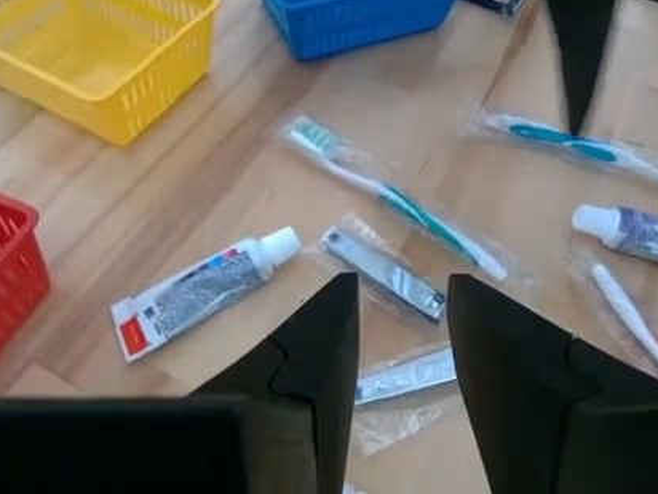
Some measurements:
**I want to know how far the silvery nail clipper @ (420, 374) is from the camera.**
Maybe 10.0 inches.

**If you want to line up with the blue-and-white toothbrush @ (310, 136), is it a left or a right move?**
Easy: left.

**how far is the blue-and-white toothbrush @ (310, 136) in front of gripper along the direction its pointing**
9.7 inches forward.

**Side offset from my fingertips to the silvery nail clipper @ (420, 374)?**
Close to 0.8 inches right.

